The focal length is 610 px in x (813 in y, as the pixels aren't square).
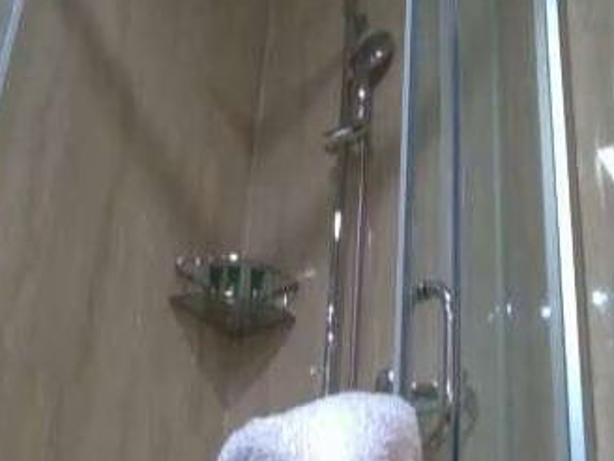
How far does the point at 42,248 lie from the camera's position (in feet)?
4.193

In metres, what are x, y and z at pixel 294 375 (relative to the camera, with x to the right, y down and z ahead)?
(-0.029, 0.260, 1.438)

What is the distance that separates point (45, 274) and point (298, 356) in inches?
23.06

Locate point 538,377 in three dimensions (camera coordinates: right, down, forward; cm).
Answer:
(38.1, 18.3, 100.4)

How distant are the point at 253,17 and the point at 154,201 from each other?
0.668 metres

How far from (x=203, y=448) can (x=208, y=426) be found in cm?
4.6

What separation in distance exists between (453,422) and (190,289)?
0.964 metres

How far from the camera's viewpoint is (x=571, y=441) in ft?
3.087

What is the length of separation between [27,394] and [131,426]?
0.250 m

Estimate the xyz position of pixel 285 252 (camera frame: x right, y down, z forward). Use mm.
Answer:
(-57, 45, 1616)

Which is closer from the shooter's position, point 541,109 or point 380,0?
point 541,109

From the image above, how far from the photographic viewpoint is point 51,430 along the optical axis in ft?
3.960

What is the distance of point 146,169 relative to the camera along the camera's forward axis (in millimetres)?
1539

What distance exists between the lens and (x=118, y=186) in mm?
1465

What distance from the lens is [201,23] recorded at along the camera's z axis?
1800 millimetres

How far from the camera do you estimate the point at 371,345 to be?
1.325 metres

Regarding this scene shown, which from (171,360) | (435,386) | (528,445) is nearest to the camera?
(435,386)

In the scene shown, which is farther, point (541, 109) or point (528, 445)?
point (541, 109)

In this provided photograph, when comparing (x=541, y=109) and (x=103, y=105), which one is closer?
(x=541, y=109)

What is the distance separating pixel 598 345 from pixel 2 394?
3.553ft

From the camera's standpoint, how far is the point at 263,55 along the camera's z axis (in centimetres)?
197.8

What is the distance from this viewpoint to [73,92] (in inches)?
56.11

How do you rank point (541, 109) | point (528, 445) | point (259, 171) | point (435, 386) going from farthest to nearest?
point (259, 171)
point (541, 109)
point (528, 445)
point (435, 386)
